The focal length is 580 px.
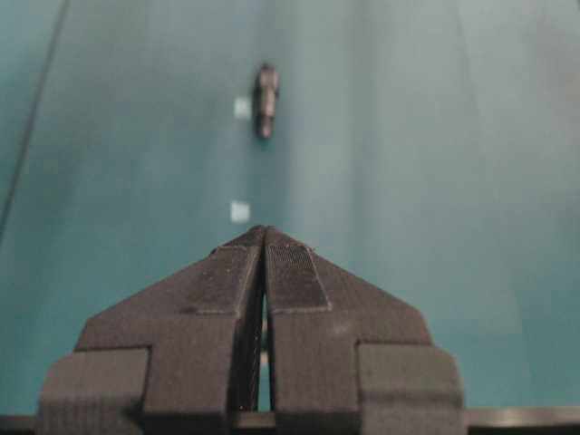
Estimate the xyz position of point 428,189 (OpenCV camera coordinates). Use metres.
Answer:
(0.106, -0.017, 0.412)

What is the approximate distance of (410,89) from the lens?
44.7 centimetres

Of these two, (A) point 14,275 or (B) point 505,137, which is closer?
(A) point 14,275

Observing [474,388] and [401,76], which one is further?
[401,76]

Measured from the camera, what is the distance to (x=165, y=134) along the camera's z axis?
0.40 meters

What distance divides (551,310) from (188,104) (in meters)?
0.29

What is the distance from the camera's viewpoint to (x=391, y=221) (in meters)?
0.40

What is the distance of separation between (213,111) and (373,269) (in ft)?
0.52

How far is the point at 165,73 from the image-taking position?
427mm

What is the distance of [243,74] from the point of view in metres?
0.43

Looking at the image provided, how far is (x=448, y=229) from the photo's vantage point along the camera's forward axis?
0.40 meters

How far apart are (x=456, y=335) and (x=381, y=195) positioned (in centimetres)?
10.7

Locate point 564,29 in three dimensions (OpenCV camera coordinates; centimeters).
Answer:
(24.9, -16.2, 50.1)

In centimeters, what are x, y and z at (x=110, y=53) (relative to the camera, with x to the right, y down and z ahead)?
(-12.7, -12.0, 43.2)

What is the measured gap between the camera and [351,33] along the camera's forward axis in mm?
467

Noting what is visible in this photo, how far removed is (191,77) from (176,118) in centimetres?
3.8

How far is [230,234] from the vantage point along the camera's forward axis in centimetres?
38.0

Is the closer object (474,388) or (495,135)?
(474,388)

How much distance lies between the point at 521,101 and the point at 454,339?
209 millimetres

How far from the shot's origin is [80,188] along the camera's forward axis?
381mm

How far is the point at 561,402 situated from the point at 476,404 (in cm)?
5.5
